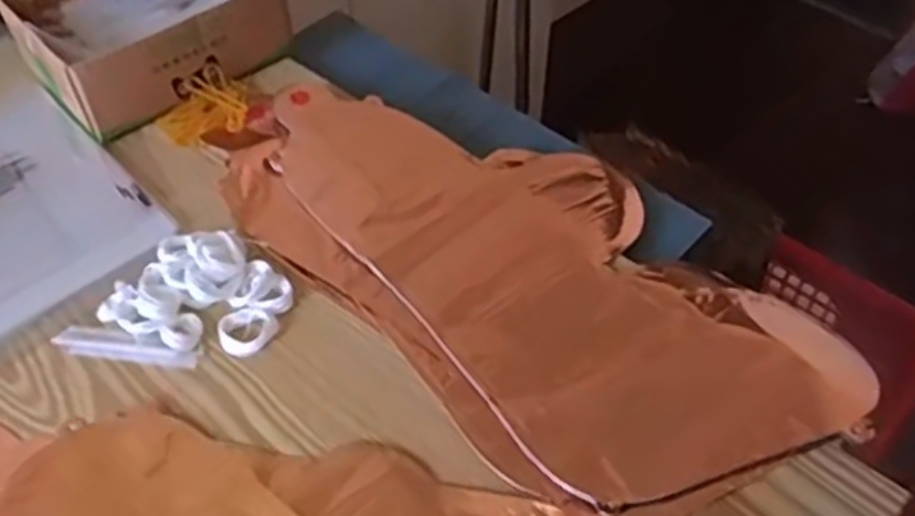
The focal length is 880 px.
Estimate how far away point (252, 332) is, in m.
0.545
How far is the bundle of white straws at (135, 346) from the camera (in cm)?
53.9
